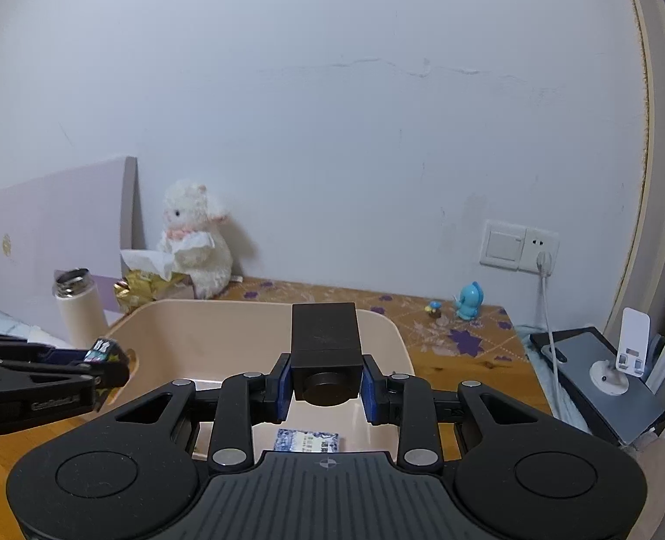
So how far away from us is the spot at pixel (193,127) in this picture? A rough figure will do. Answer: 0.60 m
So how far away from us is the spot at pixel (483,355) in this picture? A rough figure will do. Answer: 0.46 m
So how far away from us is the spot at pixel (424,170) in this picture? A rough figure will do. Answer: 0.56 m
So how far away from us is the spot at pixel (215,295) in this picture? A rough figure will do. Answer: 0.61 m
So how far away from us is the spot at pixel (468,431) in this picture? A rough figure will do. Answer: 0.07 m
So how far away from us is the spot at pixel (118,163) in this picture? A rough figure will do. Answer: 0.61 m
